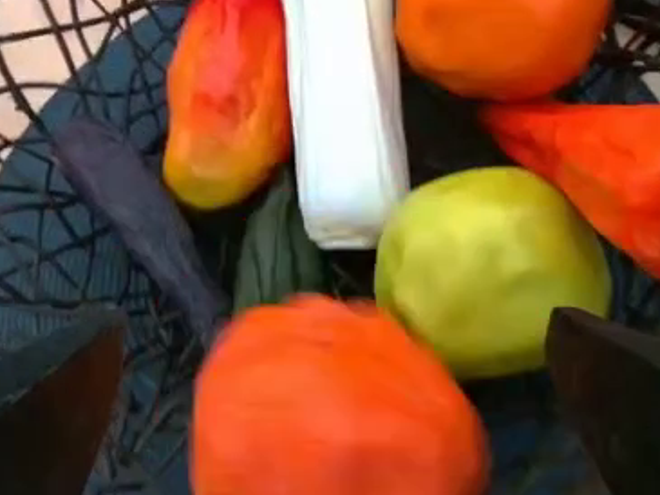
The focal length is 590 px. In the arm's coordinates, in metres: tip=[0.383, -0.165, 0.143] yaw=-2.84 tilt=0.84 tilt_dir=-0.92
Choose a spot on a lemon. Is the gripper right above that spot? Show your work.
Lemon: pixel (489, 271)
Going straight down, the gripper lands at: (379, 369)
Error right in the picture ≈ 0.028 m
Error up in the picture ≈ 0.031 m
Picture right, in the arm's axes = (cos(yaw), sin(yaw)) = (cos(-2.84), sin(-2.84)) = (-0.955, -0.297)
Picture up, in the arm's axes = (-sin(yaw), cos(yaw)) = (0.297, -0.955)
Move = error right × picture right + error up × picture up = 0.028 × (-0.955, -0.297) + 0.031 × (0.297, -0.955) = (-0.018, -0.038) m
Target = tip + move = (0.383, -0.165) + (-0.018, -0.038) = (0.365, -0.203) m
Length of the move = √((-0.018)² + (-0.038)²) = 0.042 m
Lined up (within 0.02 m)? 0.042 ≥ 0.02, so no
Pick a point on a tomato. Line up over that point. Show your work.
Tomato: pixel (340, 427)
Going straight down, the gripper lands at: (379, 369)
Error right in the picture ≈ -0.010 m
Error up in the picture ≈ -0.014 m
Picture right, in the arm's axes = (cos(yaw), sin(yaw)) = (cos(-2.84), sin(-2.84)) = (-0.955, -0.297)
Picture up, in the arm's axes = (-sin(yaw), cos(yaw)) = (0.297, -0.955)
Move = error right × picture right + error up × picture up = -0.010 × (-0.955, -0.297) + (-0.014) × (0.297, -0.955) = (0.005, 0.016) m
Target = tip + move = (0.383, -0.165) + (0.005, 0.016) = (0.388, -0.149) m
Length of the move = √(0.005² + 0.016²) = 0.017 m
Lined up before moving (within 0.02 m)? 0.017 < 0.02, so yes
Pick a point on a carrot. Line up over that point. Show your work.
Carrot: pixel (637, 165)
Going straight down, the gripper lands at: (379, 369)
Error right in the picture ≈ 0.066 m
Error up in the picture ≈ 0.045 m
Picture right, in the arm's axes = (cos(yaw), sin(yaw)) = (cos(-2.84), sin(-2.84)) = (-0.955, -0.297)
Picture up, in the arm's axes = (-sin(yaw), cos(yaw)) = (0.297, -0.955)
Move = error right × picture right + error up × picture up = 0.066 × (-0.955, -0.297) + 0.045 × (0.297, -0.955) = (-0.050, -0.063) m
Target = tip + move = (0.383, -0.165) + (-0.050, -0.063) = (0.333, -0.228) m
Length of the move = √((-0.050)² + (-0.063)²) = 0.080 m
Lined up before moving (within 0.02 m)? 0.080 ≥ 0.02, so no
